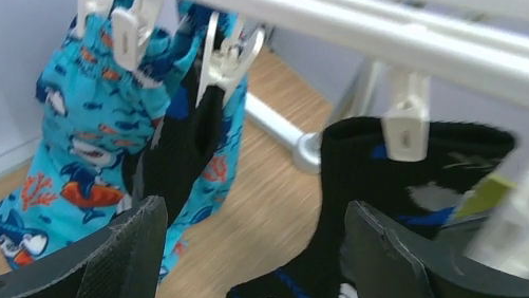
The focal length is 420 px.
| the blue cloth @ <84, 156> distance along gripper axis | 18.6cm |
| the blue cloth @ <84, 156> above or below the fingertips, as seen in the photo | above |
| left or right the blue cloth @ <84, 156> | left |
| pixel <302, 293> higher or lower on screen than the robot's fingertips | lower |
